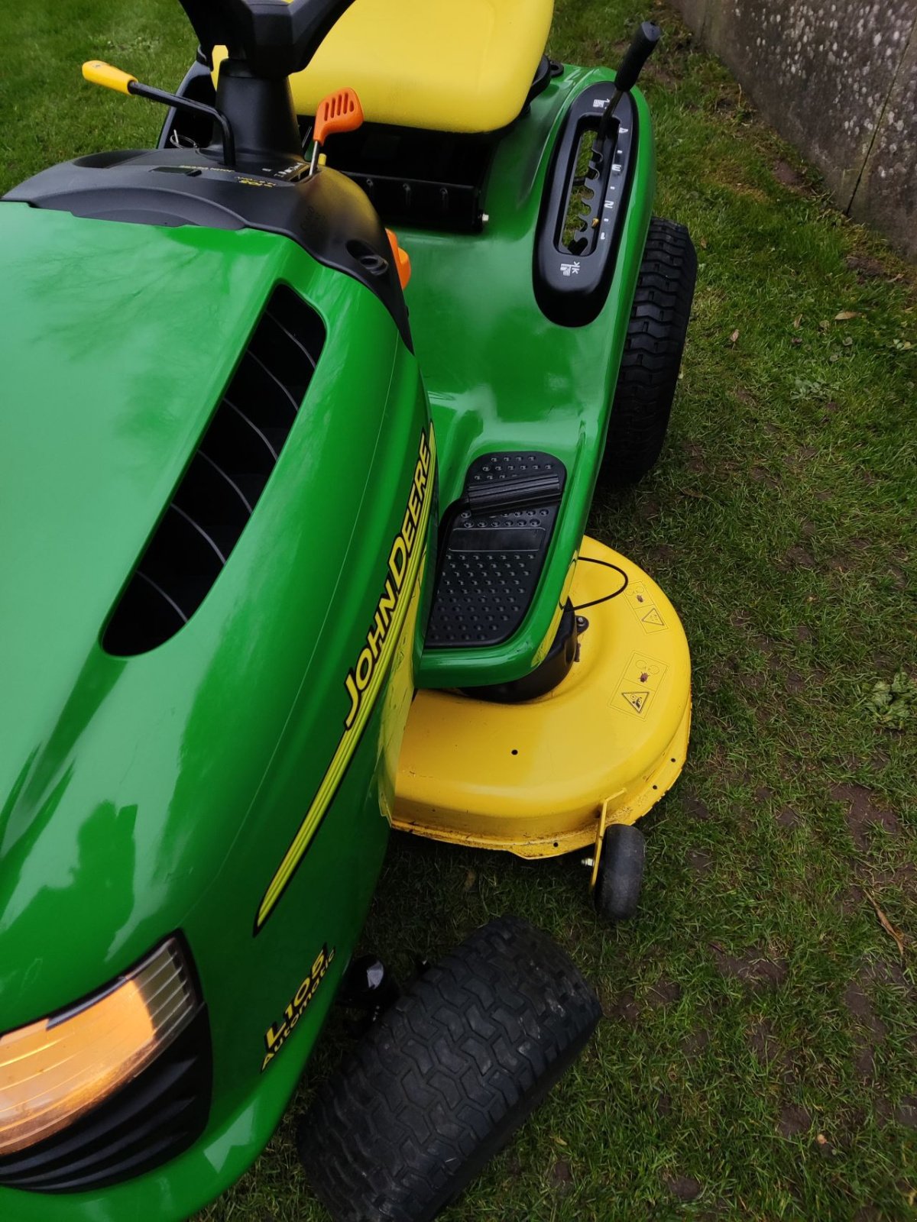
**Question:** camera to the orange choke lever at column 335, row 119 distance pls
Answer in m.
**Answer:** roughly 1.11 metres

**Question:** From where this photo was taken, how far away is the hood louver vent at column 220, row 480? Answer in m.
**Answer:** roughly 0.92 metres

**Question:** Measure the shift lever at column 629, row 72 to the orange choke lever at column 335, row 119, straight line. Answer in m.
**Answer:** roughly 0.54 metres

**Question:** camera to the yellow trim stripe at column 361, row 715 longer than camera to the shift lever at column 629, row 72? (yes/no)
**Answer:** no

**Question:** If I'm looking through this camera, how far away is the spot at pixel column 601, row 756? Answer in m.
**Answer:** roughly 1.40 metres

